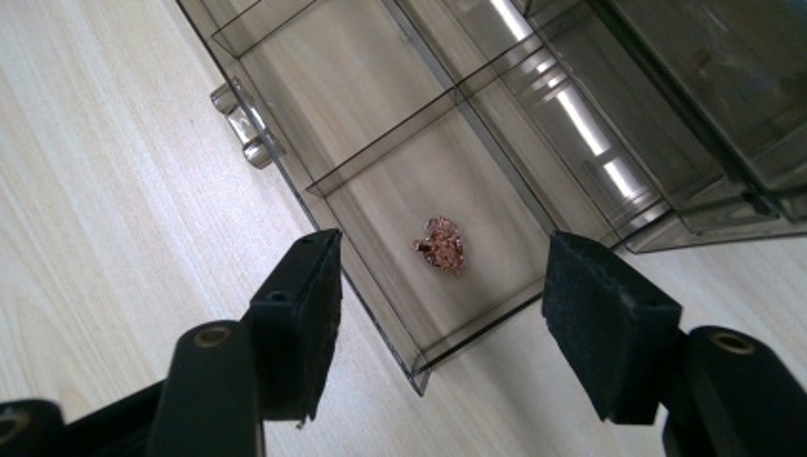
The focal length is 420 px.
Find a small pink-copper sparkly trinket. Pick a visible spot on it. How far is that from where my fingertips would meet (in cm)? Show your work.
Where the fingertips would meet: pixel (435, 252), depth ~ 11.2 cm
Small pink-copper sparkly trinket: pixel (442, 242), depth ~ 15.7 cm
Ahead = object depth - fingertip depth = 15.7 - 11.2 = 4.5 cm
Right of the fingertips ~ 0.6 cm
Down from the fingertips ~ -0.1 cm
Distance = sqrt(ahead**2 + right**2 + down**2) = sqrt(4.5**2 + 0.6**2 + (-0.1)**2) = 4.5 cm
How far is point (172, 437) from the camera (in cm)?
4.7
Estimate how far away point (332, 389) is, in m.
0.160
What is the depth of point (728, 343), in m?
0.064
